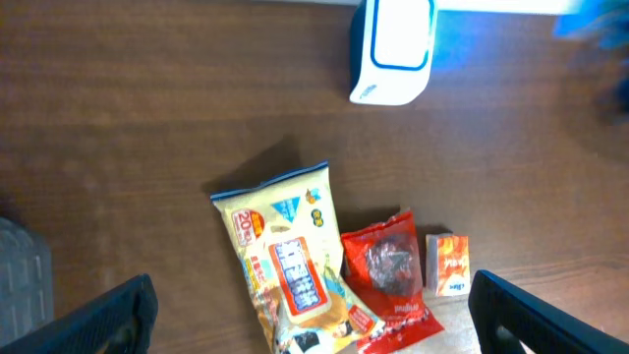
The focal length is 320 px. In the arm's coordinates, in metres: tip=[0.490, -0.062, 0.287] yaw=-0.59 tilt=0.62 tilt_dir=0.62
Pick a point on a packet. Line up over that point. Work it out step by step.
Packet: pixel (315, 318)
Going straight down, the gripper lands at: (256, 234)
Gap right in the picture ≈ 0.064 m
Gap up in the picture ≈ -0.087 m
Picture right, in the arm's axes = (cos(yaw), sin(yaw)) = (cos(-0.59), sin(-0.59)) = (0.831, -0.556)
Picture up, in the arm's axes = (-sin(yaw), cos(yaw)) = (0.556, 0.831)
Move = gap right × picture right + gap up × picture up = 0.064 × (0.831, -0.556) + (-0.087) × (0.556, 0.831) = (0.005, -0.108) m
New position = tip + move = (0.490, -0.062) + (0.005, -0.108) = (0.495, -0.170) m
Distance to move = √(0.005² + (-0.108)²) = 0.108 m
Already lined up (within 0.02 m)? 0.108 ≥ 0.02, so no
